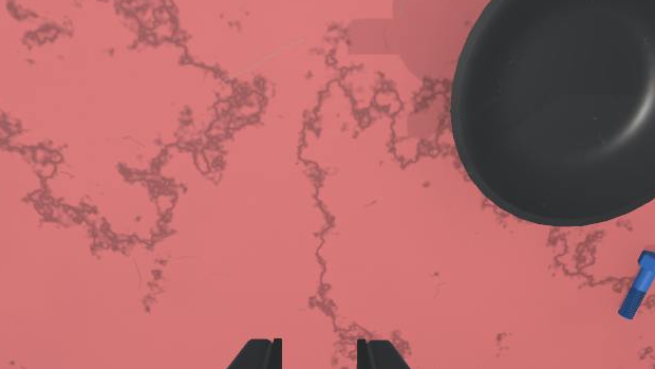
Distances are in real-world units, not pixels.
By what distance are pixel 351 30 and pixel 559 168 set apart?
0.298 feet

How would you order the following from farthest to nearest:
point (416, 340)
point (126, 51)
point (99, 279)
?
point (416, 340)
point (99, 279)
point (126, 51)

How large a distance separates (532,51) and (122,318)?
0.595 feet

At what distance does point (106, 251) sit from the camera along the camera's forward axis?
19.3 cm

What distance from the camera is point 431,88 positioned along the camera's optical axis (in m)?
0.179

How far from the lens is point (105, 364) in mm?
211

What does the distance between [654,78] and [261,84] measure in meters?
0.136

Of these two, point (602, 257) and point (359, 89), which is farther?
point (602, 257)

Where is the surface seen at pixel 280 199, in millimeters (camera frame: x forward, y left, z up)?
(190, 17, -5)

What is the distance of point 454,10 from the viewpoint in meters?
0.170

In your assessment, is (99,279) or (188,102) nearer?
(188,102)

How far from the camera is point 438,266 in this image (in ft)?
0.673

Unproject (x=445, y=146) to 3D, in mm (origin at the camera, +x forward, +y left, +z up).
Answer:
(187, -43, 14)

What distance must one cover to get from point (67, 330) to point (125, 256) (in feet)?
0.136

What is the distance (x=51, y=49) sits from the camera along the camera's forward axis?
16.6 cm

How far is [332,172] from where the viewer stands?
7.38 inches

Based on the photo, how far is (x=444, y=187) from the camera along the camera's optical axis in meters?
0.193
